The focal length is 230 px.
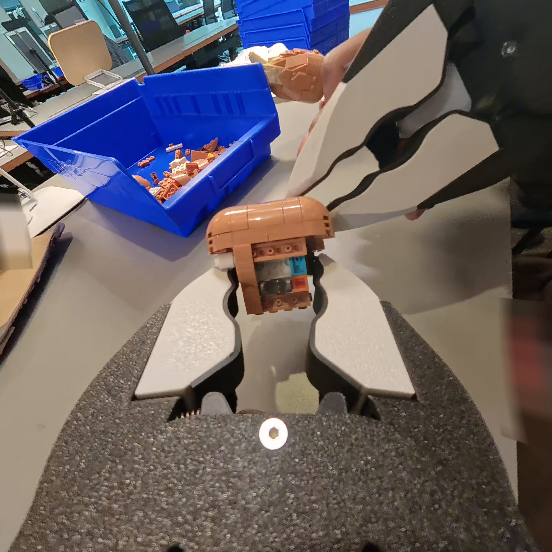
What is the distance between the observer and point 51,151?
25.6 cm

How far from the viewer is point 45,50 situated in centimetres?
245.0

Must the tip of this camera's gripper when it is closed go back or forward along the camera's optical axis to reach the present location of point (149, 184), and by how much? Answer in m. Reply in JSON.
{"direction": "forward", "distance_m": 0.217}

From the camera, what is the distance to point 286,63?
272mm

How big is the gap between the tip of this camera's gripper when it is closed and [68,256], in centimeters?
31.2

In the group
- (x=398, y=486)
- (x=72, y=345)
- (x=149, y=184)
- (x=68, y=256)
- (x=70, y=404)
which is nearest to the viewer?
(x=398, y=486)

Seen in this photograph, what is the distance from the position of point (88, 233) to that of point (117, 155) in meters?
0.174

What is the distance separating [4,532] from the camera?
0.140 meters

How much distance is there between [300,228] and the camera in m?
0.103

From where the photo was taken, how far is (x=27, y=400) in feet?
0.624

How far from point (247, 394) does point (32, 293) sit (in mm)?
295

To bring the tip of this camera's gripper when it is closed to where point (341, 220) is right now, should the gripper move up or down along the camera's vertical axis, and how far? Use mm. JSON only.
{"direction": "up", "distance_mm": 19}

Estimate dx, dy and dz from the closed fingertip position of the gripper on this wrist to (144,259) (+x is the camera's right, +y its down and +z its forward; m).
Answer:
(-0.150, -0.009, 0.121)

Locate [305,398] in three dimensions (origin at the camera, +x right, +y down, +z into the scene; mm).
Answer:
(19, 78, 148)

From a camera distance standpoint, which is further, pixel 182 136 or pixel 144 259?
pixel 182 136

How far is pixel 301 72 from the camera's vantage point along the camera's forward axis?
0.272 m

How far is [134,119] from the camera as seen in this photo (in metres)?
0.412

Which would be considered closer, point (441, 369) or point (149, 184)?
point (441, 369)

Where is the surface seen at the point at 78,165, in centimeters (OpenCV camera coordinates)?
(-21.1, -11.8, 24.7)

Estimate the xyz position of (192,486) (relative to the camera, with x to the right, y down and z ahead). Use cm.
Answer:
(-1.5, 3.8, 4.2)

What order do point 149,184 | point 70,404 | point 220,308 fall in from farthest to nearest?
1. point 149,184
2. point 70,404
3. point 220,308

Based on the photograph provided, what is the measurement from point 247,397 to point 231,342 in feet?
0.328

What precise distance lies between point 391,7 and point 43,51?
13.057 feet

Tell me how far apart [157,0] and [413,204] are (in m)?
3.661

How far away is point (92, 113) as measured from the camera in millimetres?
368

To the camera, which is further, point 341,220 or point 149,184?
point 149,184

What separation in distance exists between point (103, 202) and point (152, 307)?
23.2 centimetres
